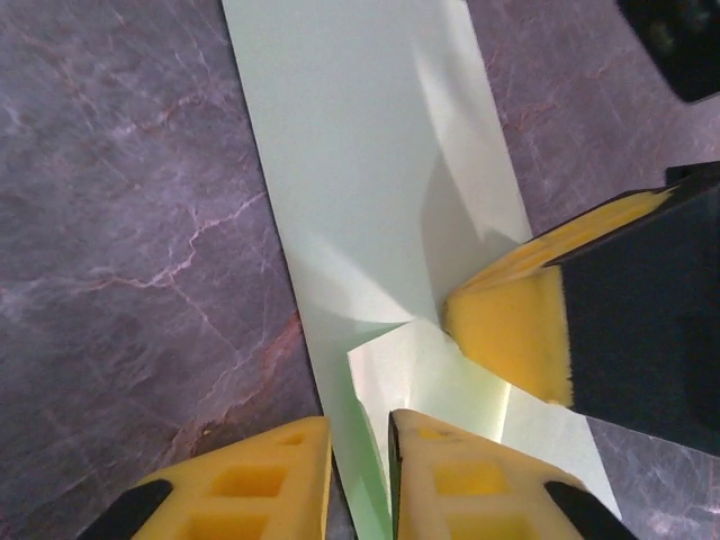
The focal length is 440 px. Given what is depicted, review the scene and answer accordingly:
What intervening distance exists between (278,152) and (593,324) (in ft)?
0.279

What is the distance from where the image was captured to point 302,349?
4.21 inches

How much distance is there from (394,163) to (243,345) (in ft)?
0.228

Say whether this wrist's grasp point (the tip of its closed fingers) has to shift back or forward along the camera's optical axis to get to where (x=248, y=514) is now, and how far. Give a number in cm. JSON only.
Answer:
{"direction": "back", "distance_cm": 3.5}

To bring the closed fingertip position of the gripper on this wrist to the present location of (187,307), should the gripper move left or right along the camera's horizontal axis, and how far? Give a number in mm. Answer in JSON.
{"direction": "left", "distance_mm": 37}

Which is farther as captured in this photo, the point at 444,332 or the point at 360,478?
the point at 444,332

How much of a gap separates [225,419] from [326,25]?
4.30 inches

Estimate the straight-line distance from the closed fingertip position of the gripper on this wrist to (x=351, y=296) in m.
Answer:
0.036

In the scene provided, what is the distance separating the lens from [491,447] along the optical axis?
7.2 cm

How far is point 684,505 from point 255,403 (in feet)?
0.667

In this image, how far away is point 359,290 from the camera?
4.66 inches

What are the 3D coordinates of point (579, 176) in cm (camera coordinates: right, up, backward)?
(9.6, 4.1, -18.8)

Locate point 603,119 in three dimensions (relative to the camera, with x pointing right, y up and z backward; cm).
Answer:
(11.8, 7.1, -20.7)

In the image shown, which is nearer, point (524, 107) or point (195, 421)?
point (195, 421)

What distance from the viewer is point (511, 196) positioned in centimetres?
16.0

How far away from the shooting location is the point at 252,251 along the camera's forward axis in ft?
0.342

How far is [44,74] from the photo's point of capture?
0.284 feet

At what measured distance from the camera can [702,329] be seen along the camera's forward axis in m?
0.092

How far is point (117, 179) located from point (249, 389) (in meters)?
0.053

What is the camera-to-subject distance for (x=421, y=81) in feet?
0.473

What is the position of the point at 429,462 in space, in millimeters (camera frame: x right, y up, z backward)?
(12, -30, -68)

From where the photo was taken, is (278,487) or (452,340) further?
(452,340)

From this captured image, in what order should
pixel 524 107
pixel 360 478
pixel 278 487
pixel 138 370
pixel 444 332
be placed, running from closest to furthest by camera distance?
pixel 278 487 → pixel 138 370 → pixel 360 478 → pixel 444 332 → pixel 524 107

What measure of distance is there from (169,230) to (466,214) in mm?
92

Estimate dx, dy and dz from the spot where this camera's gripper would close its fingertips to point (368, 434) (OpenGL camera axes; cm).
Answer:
(0.2, -0.7, -1.9)

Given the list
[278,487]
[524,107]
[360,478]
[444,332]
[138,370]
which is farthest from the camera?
[524,107]

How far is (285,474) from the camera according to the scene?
0.068 m
